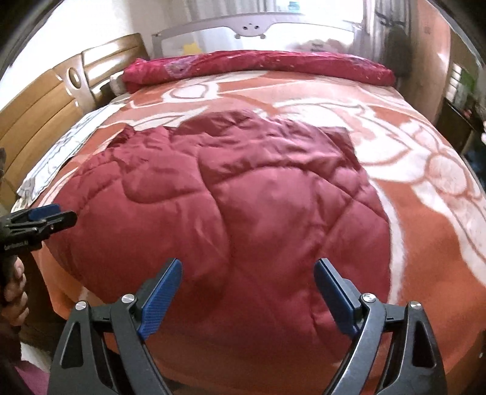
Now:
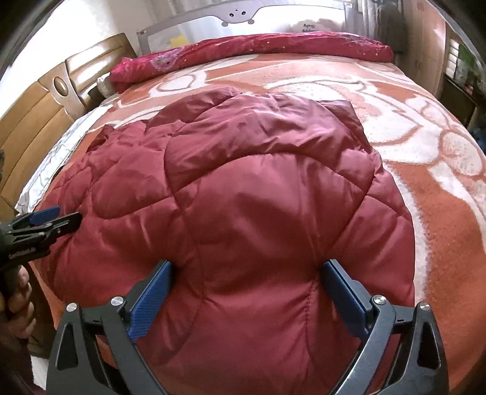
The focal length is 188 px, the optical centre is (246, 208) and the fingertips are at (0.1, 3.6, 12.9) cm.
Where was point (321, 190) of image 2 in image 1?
[320, 194]
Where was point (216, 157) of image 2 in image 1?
[243, 166]
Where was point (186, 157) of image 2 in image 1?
[219, 164]
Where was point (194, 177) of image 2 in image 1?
[227, 178]
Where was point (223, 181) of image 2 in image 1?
[249, 183]
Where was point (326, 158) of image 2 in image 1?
[325, 173]
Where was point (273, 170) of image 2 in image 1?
[285, 178]
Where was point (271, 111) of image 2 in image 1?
[283, 137]
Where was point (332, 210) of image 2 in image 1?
[328, 211]
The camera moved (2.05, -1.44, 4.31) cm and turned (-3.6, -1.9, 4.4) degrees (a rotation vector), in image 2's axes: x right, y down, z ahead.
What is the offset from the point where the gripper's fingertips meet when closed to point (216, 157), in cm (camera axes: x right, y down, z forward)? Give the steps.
Match in image 1: (243, 166)
Lens distortion: small
Without the rotation = (243, 166) rotated by (3.6, 1.9, -4.4) degrees = (246, 154)
Shift in x = 246 - 216 = 30 px
Pixels from centre = 246 - 246 = 0 px
Depth = (focal length × move right - pixels from centre × move ahead) / shift = (188 × 2.05 - 0 × 4.31) / 30 = (385.4 - 0) / 30 = 385.4 / 30 = 12.8 cm
Right of the camera = (x - centre x) × depth / focal length = (216 - 246) × 12.8 / 188 = -2.0 cm
Down from the camera = (y - centre y) × depth / focal length = (157 - 208) × 12.8 / 188 = -3.5 cm
From the fingertips = (right, down, depth) - fingertips = (-2.0, -3.5, 12.8) - (0.1, 3.6, 12.9) = (-2.1, -7.1, -0.1) cm
Between the fingers? no
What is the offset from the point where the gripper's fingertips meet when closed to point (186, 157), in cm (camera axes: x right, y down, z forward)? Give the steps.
Match in image 1: (219, 164)
Lens distortion: small
Without the rotation = (219, 164) rotated by (3.6, 1.9, -4.4) degrees = (221, 154)
Shift in x = 221 - 186 = 35 px
Pixels from centre = 221 - 246 = -25 px
Depth = (focal length × move right - pixels from centre × move ahead) / shift = (188 × 2.05 - (-25) × 4.31) / 35 = (385.4 - (-107.75)) / 35 = 493.15 / 35 = 14.1 cm
Right of the camera ≈ -4.8 cm
Down from the camera ≈ -4.1 cm
From the fingertips = (right, down, depth) - fingertips = (-4.8, -4.1, 14.1) - (0.1, 3.6, 12.9) = (-4.9, -7.7, 1.2) cm
Between the fingers? no
